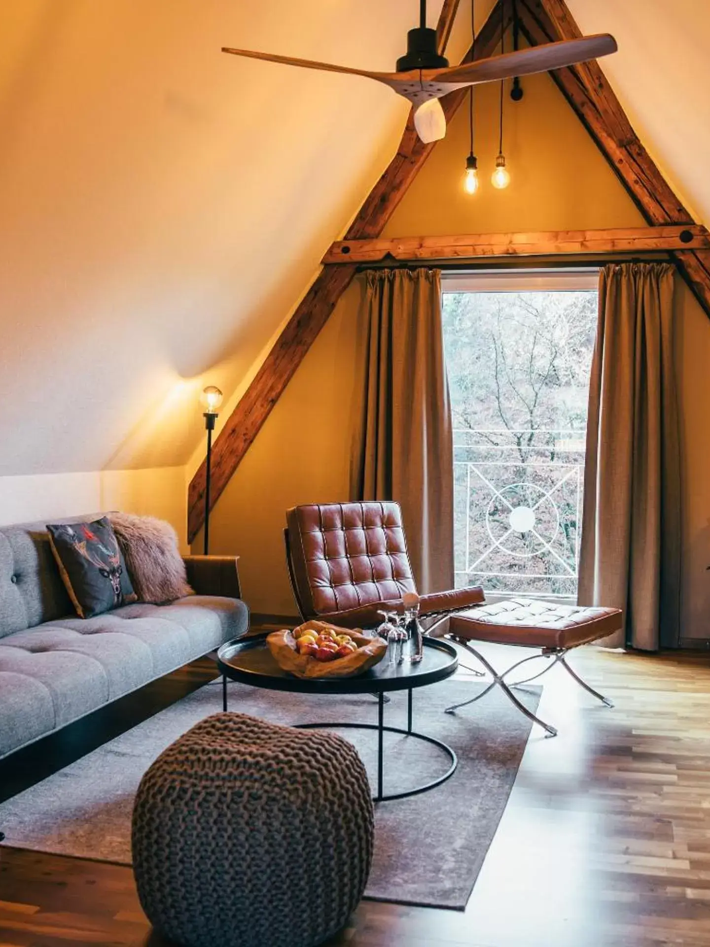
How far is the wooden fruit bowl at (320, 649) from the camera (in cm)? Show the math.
Endpoints: (268, 649), (386, 649)
True size ≈ 37.7 cm
Size in pixels = 386 - 268 = 118 px
Focal length ≈ 980 px
Distance from the camera = focal length · true size / size in pixels = 980 · 37.7 / 118 = 313.1 cm
